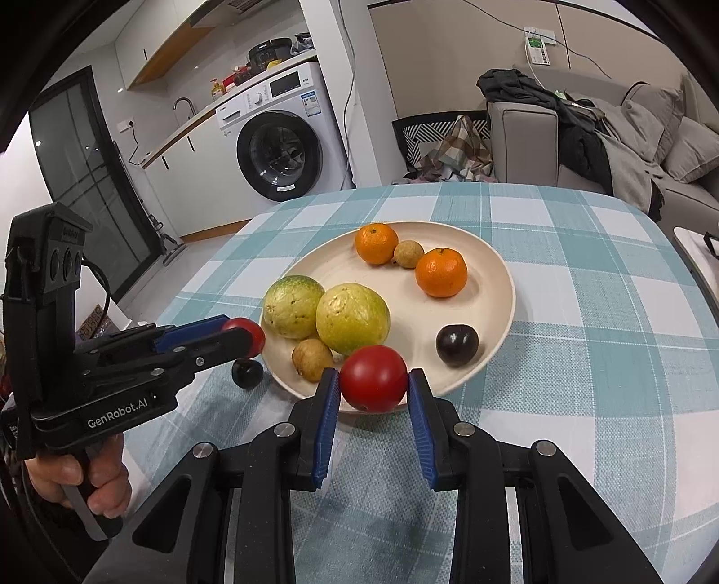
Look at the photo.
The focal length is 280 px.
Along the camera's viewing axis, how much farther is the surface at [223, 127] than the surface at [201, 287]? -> 660 mm.
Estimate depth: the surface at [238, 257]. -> 373 mm.
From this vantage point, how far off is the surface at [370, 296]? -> 170 mm.
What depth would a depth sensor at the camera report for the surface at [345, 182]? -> 1131 mm.
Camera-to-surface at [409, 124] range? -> 1239 mm.
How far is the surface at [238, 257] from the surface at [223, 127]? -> 1187 mm.
